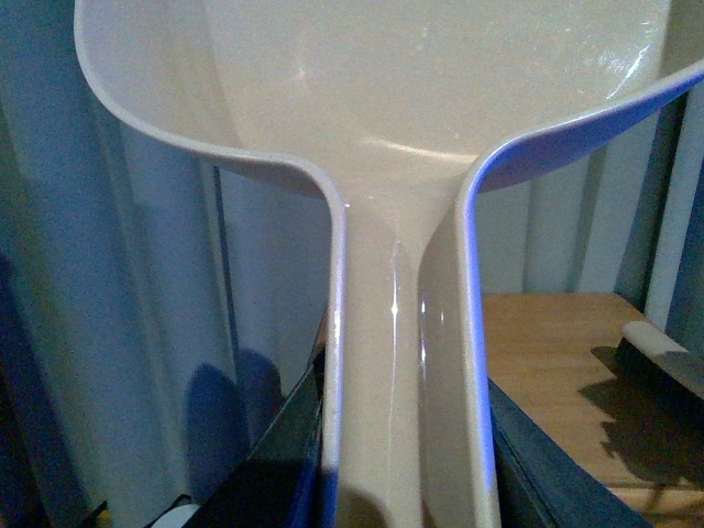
* **camera depth of the dustpan at pixel (417, 100):** 17cm
* **the surface at (263, 17) depth from viewpoint:** 19cm
* **the dustpan at pixel (417, 100) / the surface at (425, 140) distance:** 2cm
* **direct distance the surface at (308, 463)–the surface at (188, 294):** 67cm
* **more remote of the surface at (693, 240) and the surface at (308, 463):** the surface at (693, 240)
